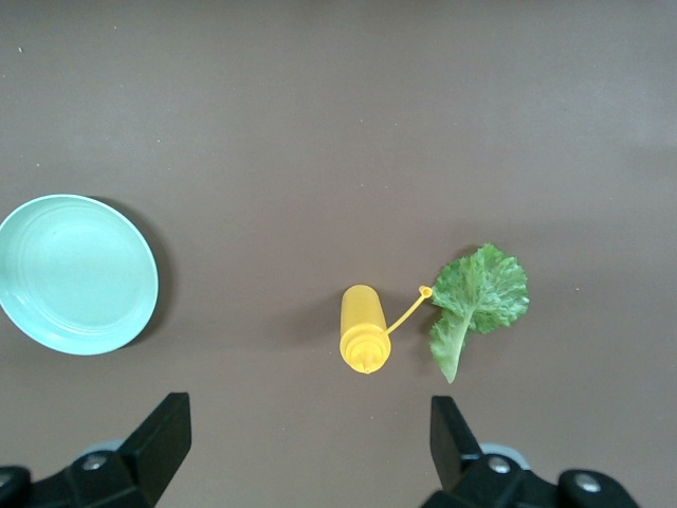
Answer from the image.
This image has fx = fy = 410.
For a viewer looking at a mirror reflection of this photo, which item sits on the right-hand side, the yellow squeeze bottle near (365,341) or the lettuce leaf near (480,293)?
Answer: The yellow squeeze bottle.
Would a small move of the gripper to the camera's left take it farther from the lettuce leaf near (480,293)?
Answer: Yes.
